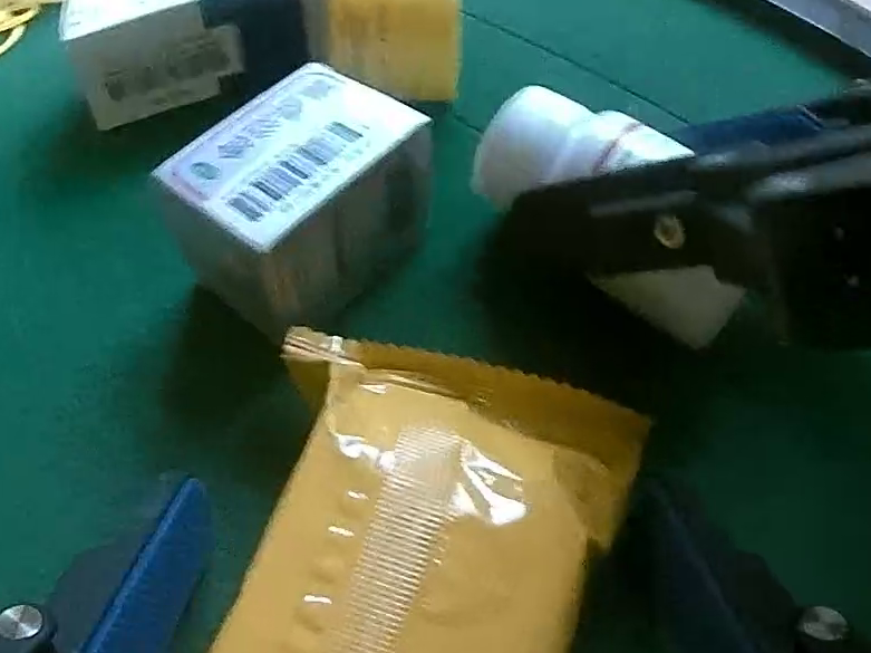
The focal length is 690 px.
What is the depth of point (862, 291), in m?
0.058
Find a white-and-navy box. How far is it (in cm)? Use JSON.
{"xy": [191, 32], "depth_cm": 17.3}
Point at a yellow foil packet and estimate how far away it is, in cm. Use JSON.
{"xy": [425, 557], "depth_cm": 9.1}
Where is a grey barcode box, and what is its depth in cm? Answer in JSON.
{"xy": [302, 189], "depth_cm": 12.1}
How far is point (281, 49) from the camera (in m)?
0.187
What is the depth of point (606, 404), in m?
0.112
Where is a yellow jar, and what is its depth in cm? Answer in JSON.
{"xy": [392, 27], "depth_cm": 16.5}
